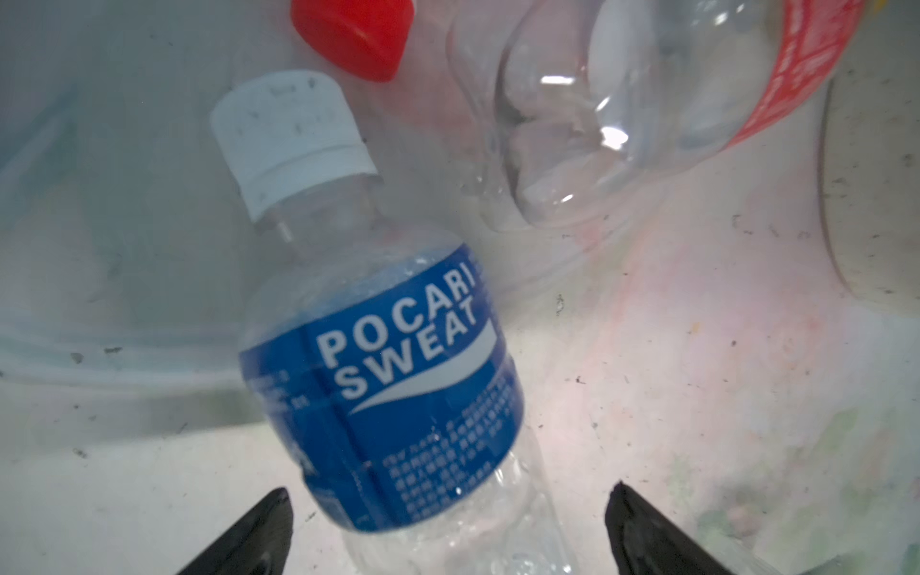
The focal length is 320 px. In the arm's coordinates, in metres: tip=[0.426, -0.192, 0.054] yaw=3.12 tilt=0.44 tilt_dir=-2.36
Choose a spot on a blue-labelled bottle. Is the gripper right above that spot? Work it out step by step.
Blue-labelled bottle: at (378, 366)
Spot straight below the gripper: (419, 422)
Error right in the picture ≈ -0.021 m
Error up in the picture ≈ 0.045 m
Picture right, in the arm's axes = (cos(yaw), sin(yaw)) = (cos(3.12), sin(3.12)) = (-1.000, 0.022)
Picture up, in the arm's axes = (-sin(yaw), cos(yaw)) = (-0.022, -1.000)
Move = error right * picture right + error up * picture up = -0.021 * (-1.000, 0.022) + 0.045 * (-0.022, -1.000) = (0.020, -0.045) m
Target = tip + move = (0.426, -0.192) + (0.020, -0.045) = (0.446, -0.237) m
Length of the move = sqrt(0.020^2 + (-0.045)^2) = 0.049 m
Lined up (within 0.02 m)? 0.049 >= 0.02, so no
